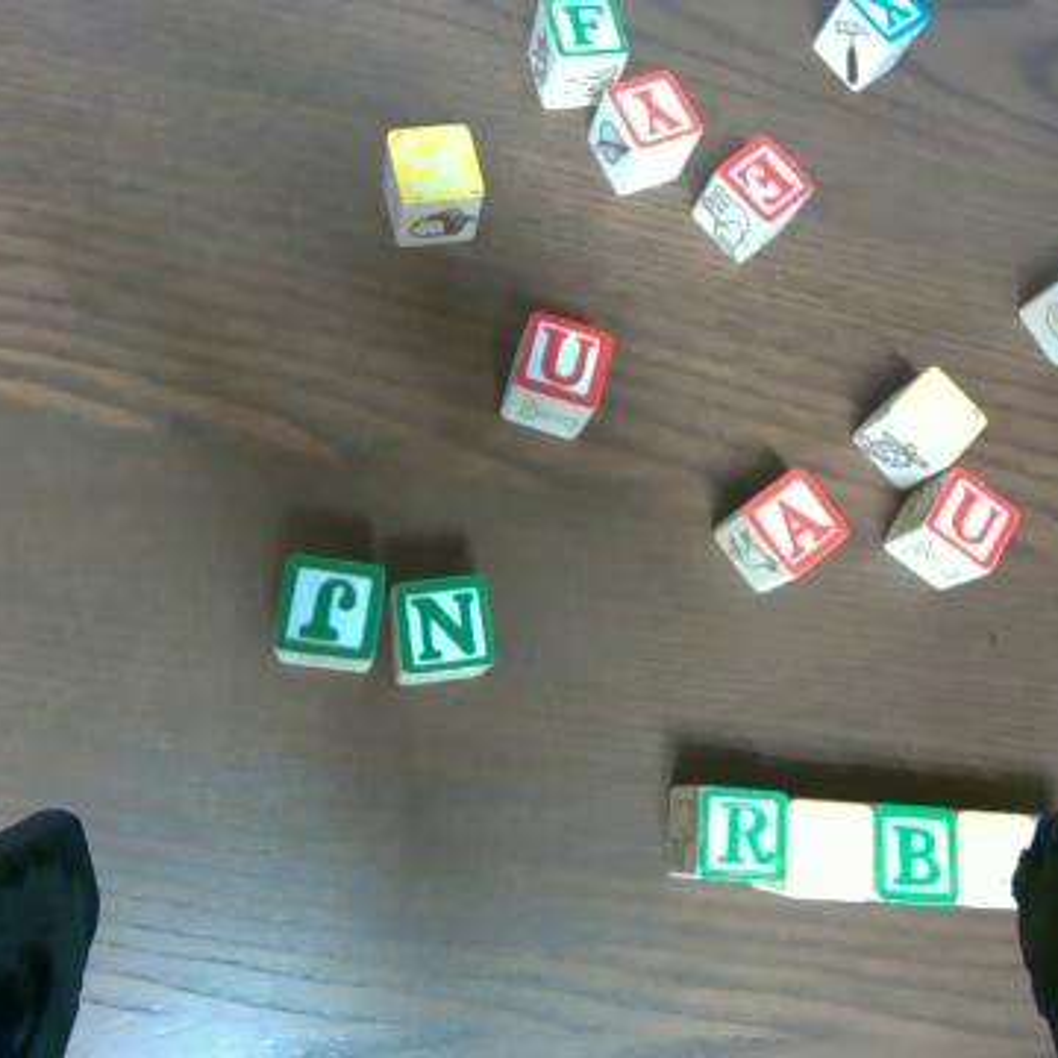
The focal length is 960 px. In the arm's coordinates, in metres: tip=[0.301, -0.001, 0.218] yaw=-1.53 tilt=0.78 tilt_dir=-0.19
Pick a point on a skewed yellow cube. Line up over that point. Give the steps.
Skewed yellow cube: pixel (433, 171)
Where the gripper would land: (388, 834)
Offset right in the picture: about 0.000 m
Offset up in the picture: about 0.224 m
Picture right, in the arm's axes = (cos(yaw), sin(yaw)) = (cos(-1.53), sin(-1.53)) = (0.041, -0.999)
Picture up, in the arm's axes = (-sin(yaw), cos(yaw)) = (0.999, 0.041)
Move = offset right * picture right + offset up * picture up = 0.000 * (0.041, -0.999) + 0.224 * (0.999, 0.041) = (0.224, 0.009) m
Goal = tip + move = (0.301, -0.001) + (0.224, 0.009) = (0.525, 0.008) m
Distance to move = sqrt(0.224^2 + 0.009^2) = 0.224 m
Lined up before the move (within 0.02 m)? 0.224 >= 0.02, so no
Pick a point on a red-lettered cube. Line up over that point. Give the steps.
Red-lettered cube: pixel (562, 357)
Where the gripper would land: (388, 834)
Offset right in the picture: about 0.048 m
Offset up in the picture: about 0.158 m
Picture right, in the arm's axes = (cos(yaw), sin(yaw)) = (cos(-1.53), sin(-1.53)) = (0.041, -0.999)
Picture up, in the arm's axes = (-sin(yaw), cos(yaw)) = (0.999, 0.041)
Move = offset right * picture right + offset up * picture up = 0.048 * (0.041, -0.999) + 0.158 * (0.999, 0.041) = (0.160, -0.041) m
Goal = tip + move = (0.301, -0.001) + (0.160, -0.041) = (0.461, -0.042) m
Distance to move = sqrt(0.160^2 + (-0.041)^2) = 0.165 m
Lined up before the move (within 0.02 m)? 0.165 >= 0.02, so no
